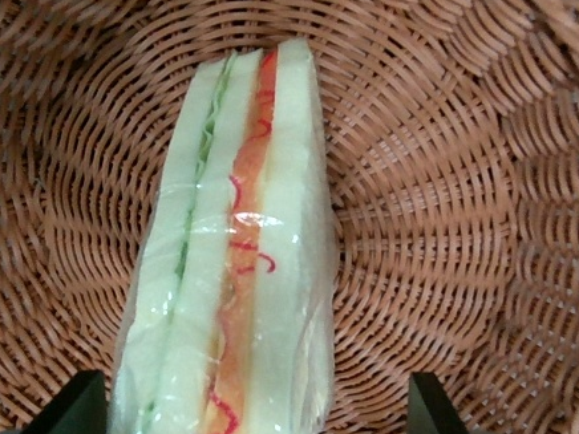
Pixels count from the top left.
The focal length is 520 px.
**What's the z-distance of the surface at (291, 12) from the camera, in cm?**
Somewhere near 19.9 cm.

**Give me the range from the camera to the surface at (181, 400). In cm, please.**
About 13.0 cm.

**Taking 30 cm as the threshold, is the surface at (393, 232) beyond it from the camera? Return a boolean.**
false

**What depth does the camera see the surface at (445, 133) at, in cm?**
The depth is 20.2 cm.

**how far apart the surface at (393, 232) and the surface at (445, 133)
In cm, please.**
4.6 cm

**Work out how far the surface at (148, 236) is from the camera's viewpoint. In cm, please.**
That's 16.5 cm.

